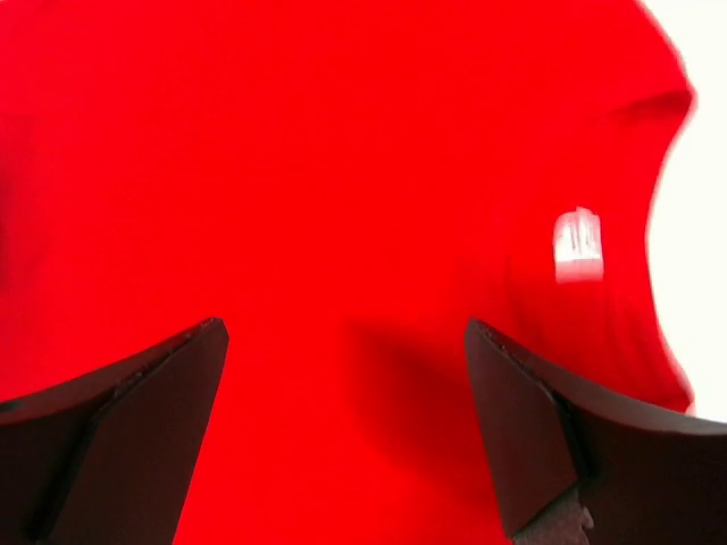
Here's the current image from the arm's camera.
Question: what length is the small white label located at (576, 237)
Answer: Along its longest axis, the small white label located at (576, 237) measures 4 cm.

